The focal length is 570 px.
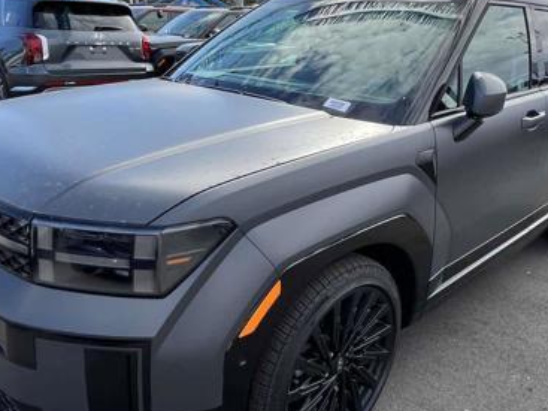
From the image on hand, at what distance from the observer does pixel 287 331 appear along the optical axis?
185 cm

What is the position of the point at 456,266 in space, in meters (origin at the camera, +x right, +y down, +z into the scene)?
(0.89, 0.30, 2.69)

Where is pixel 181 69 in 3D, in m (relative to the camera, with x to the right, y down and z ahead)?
(-0.52, -0.78, 3.27)

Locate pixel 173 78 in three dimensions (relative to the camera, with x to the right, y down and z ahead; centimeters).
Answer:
(-55, -71, 318)

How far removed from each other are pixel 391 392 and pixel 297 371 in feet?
2.87

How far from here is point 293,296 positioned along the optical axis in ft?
5.99

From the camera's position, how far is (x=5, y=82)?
7857mm

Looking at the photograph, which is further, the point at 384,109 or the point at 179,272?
the point at 384,109

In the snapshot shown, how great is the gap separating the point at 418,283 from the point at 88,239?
1.40 metres

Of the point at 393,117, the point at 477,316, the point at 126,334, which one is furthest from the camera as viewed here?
the point at 477,316

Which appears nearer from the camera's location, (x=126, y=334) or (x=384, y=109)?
(x=126, y=334)

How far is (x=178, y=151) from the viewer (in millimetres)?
1897

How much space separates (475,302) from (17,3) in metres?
6.98

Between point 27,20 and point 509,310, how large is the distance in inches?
268

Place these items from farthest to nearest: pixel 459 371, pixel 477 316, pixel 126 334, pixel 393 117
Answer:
pixel 477 316
pixel 459 371
pixel 393 117
pixel 126 334

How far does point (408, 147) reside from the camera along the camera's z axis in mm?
2213

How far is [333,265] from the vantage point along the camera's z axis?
201 cm

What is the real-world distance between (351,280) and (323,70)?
3.56ft

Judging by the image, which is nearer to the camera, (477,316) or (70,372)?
(70,372)

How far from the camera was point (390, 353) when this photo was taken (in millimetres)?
2425

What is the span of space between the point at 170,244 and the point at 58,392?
525 millimetres

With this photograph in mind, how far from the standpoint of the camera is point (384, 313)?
91.1 inches

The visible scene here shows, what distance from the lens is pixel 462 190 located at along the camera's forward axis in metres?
2.53
